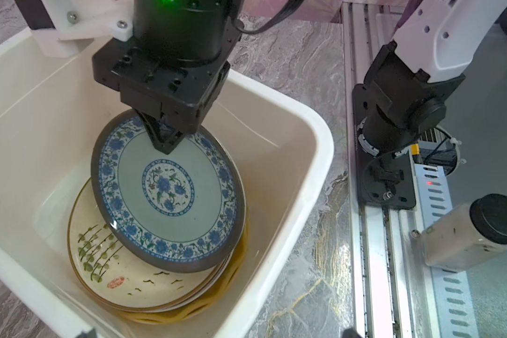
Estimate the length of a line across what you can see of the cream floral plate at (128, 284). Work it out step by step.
Real size ~ 15.3 cm
Opposite edges: (68, 225), (194, 298)
Size in pixels = sqrt((194 - 68)**2 + (298 - 225)**2) = 146 px
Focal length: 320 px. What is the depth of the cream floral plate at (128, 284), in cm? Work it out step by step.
Distance = focal length * real size / size in pixels = 320 * 15.3 / 146 = 33.5 cm
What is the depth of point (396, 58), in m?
0.34
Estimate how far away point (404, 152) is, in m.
0.43
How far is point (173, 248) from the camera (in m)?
0.29
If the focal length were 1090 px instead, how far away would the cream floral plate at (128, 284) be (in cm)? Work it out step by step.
Distance = focal length * real size / size in pixels = 1090 * 15.3 / 146 = 114.2 cm
